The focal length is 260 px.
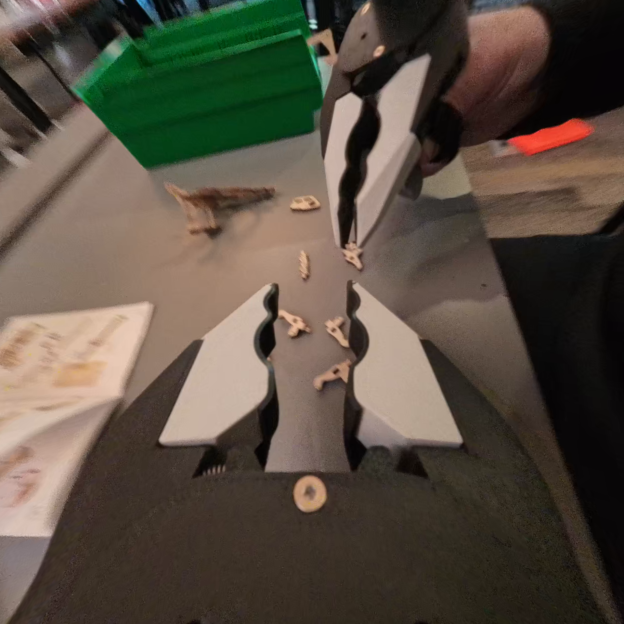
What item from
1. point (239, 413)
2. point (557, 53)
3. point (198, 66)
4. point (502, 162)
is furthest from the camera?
point (502, 162)

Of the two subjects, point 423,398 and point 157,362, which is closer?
point 423,398

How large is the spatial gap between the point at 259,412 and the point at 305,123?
40.8 cm

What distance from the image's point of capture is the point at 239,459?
2.26 inches

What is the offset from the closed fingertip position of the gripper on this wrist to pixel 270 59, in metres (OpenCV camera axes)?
(-0.047, -0.268, 0.143)

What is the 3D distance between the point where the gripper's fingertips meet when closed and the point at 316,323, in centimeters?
6.8

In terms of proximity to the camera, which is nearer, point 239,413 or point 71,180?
point 239,413

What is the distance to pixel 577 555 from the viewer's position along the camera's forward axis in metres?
0.124

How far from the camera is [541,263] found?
0.216 metres

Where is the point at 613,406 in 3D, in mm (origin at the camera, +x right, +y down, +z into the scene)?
(153, 48, 133)

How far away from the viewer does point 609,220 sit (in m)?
0.525

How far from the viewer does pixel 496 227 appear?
1.073 metres

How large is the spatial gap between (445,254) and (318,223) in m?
0.126

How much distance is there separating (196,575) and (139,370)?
8.83 inches

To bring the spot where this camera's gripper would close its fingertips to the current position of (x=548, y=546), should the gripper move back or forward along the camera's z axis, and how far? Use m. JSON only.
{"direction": "back", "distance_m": 0.106}

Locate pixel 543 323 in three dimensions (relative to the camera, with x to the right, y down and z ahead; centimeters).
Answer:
(16.3, 0.8, 18.4)

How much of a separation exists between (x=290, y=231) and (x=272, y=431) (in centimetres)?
23.2

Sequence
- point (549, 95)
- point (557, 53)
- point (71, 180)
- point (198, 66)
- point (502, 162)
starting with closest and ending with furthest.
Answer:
point (557, 53), point (549, 95), point (198, 66), point (71, 180), point (502, 162)

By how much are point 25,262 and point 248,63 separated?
0.367 metres

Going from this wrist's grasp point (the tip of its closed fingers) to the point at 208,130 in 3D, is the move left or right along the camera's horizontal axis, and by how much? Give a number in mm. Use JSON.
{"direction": "left", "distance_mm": 141}

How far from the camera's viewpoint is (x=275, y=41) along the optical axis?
281mm

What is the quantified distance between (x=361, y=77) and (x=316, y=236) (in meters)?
0.126

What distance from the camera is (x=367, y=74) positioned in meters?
0.165

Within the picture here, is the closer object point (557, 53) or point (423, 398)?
point (423, 398)

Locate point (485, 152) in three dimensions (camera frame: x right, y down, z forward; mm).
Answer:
(884, -813, 1335)

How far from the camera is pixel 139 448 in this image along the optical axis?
6.0 cm

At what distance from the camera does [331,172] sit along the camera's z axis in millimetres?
176
